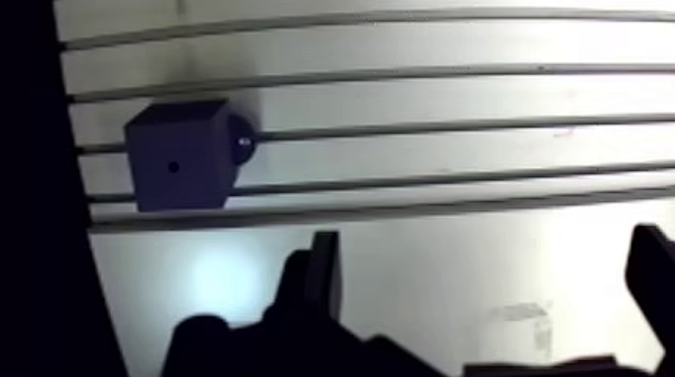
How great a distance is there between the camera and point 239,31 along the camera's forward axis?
495 millimetres

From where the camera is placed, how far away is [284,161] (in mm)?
537

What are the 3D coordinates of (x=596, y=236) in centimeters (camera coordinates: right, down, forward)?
(25.4, 4.8, 55.0)

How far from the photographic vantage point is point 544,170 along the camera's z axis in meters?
0.541

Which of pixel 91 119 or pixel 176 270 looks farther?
pixel 176 270

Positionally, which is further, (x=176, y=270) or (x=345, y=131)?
(x=176, y=270)

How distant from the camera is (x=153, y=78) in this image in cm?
51.0

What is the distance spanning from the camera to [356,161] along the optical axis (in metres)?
0.537

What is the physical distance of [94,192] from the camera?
549mm

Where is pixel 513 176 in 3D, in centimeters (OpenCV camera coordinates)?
(16.4, -1.1, 54.3)

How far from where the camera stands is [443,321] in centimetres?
58.7

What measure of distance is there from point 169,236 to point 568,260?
389 millimetres

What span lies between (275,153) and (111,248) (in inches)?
7.51

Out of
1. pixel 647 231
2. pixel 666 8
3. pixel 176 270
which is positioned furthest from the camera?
pixel 176 270

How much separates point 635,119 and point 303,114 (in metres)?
0.315

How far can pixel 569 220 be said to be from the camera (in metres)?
0.544

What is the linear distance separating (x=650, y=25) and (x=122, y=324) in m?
0.602
